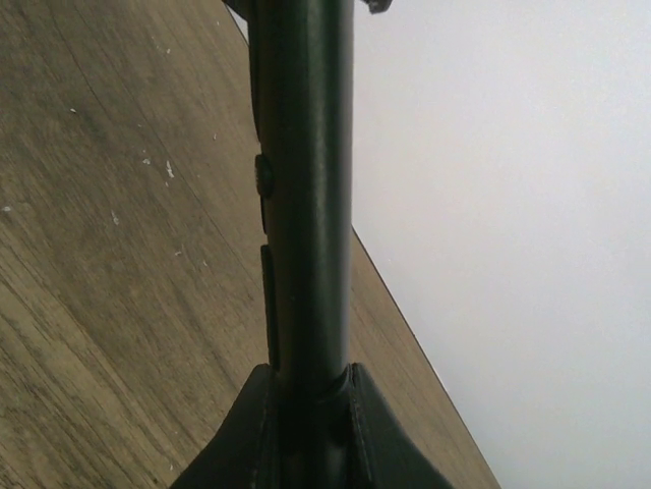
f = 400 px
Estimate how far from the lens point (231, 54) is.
Approx. 463 mm
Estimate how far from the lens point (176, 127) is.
Approx. 341 mm
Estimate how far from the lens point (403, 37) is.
Approx. 464 mm
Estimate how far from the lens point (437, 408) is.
Approx. 546 mm
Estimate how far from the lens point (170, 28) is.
Approx. 388 mm
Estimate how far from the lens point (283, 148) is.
Approx. 57 mm
